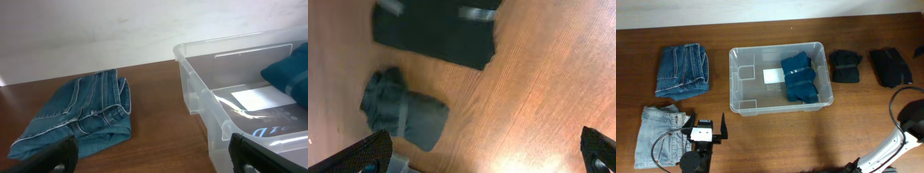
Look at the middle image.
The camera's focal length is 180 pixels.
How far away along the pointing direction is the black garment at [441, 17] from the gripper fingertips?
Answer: 17.8 cm
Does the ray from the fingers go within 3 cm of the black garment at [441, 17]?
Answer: no
